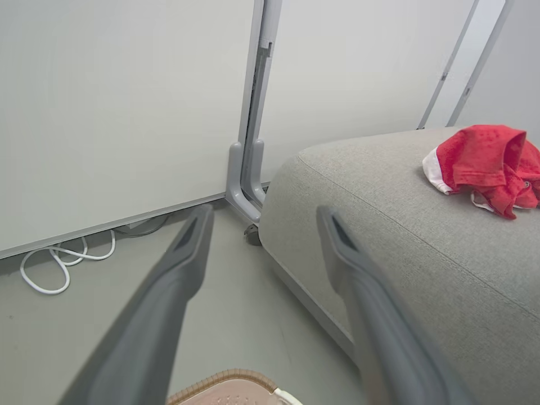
**How far is pixel (257, 103) from me, looking through this camera (mm)? Digits only.**
754

**Locate a grey seat and estimate the distance from the camera (mm).**
(476, 270), 322 mm

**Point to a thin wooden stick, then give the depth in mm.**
No thin wooden stick in this image

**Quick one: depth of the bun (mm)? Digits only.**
Not visible

**Point to the cream basket, then give the depth in mm.**
(229, 388), 367 mm

**How far off is pixel (390, 162) from whoever took this picture (mm)? Digits only.**
498

